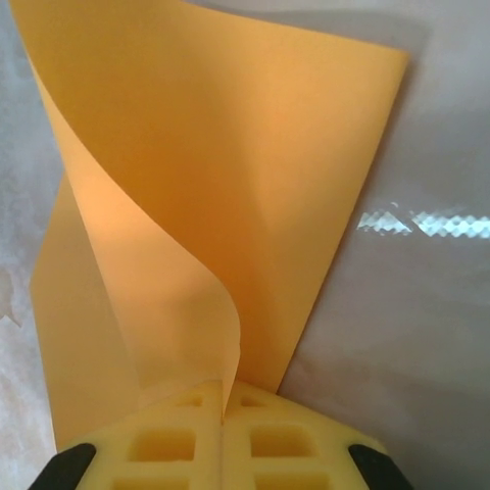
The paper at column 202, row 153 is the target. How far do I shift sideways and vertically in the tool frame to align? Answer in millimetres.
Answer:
Left: 5mm; up: 54mm.
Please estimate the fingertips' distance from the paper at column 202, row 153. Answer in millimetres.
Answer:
Roughly 56mm.
